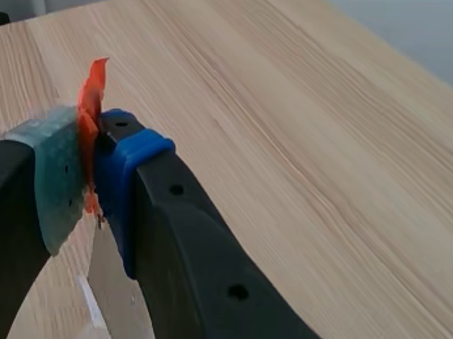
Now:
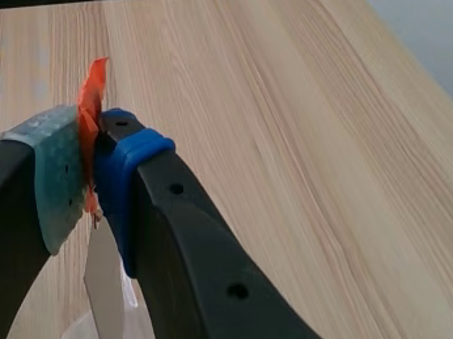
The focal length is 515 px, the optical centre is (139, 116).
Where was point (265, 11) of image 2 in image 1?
out of view
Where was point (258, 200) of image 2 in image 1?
[235, 177]
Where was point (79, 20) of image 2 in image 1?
[5, 42]
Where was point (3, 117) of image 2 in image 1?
out of view
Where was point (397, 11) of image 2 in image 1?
out of view
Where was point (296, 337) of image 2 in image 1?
on the gripper
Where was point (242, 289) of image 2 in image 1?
on the gripper
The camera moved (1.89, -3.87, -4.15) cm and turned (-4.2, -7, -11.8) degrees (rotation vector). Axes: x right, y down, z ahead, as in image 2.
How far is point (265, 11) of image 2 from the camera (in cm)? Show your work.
Match in image 1: out of view, so can't triangulate
Estimated depth ≈ 75.5 cm
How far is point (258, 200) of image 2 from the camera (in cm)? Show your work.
Match in image 1: (235, 177)
Lens distortion: small
Corrected for the turn = (235, 177) rotated by (4.2, 7, 11.8) degrees = (289, 166)
Shift in y = 166 − 200 = -34 px
Pixels from centre = 166 − 116 = 50 px
Depth = (focal length × move down − pixels from centre × move ahead) / shift = (515 × (-3.87) − 50 × (-4.15)) / (-34) = (-1993.05 − (-207.5)) / (-34) = -1785.55 / (-34) = 52.5 cm
